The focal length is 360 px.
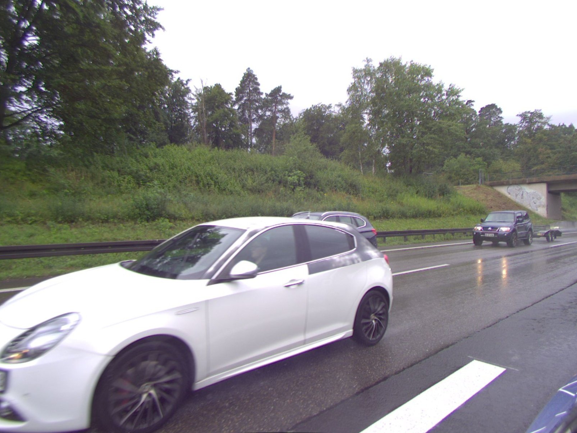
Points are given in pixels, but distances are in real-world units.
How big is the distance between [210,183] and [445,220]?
724 inches

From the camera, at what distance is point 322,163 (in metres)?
27.9

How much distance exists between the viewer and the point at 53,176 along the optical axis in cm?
1386

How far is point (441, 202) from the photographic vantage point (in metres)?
29.7

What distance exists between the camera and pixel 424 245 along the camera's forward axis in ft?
58.4

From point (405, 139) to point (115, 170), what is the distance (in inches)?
998

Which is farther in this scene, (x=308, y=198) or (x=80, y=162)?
(x=308, y=198)

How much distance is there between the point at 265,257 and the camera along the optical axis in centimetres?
454

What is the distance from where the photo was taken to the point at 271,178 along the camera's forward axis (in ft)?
72.7

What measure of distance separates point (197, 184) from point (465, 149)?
72.1 metres

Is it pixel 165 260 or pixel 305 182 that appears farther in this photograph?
pixel 305 182

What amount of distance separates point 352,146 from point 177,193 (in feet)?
68.1

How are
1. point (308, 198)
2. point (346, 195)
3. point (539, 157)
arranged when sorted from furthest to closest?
point (539, 157) > point (346, 195) > point (308, 198)

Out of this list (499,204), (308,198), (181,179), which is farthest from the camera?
(499,204)

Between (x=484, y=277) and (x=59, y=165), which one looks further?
(x=59, y=165)

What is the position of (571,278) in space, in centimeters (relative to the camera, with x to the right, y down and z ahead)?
(675, 142, 865)

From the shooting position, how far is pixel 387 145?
37.6 metres

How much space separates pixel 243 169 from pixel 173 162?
14.5 feet

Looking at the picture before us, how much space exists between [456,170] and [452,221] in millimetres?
43916

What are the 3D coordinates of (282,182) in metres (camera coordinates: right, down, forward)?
(-0.37, -2.05, 22.19)

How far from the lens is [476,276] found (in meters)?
8.82

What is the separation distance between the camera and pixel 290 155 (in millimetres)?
23649

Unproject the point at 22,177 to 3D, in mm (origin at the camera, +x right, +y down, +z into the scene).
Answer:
(-10741, -1515, 14278)
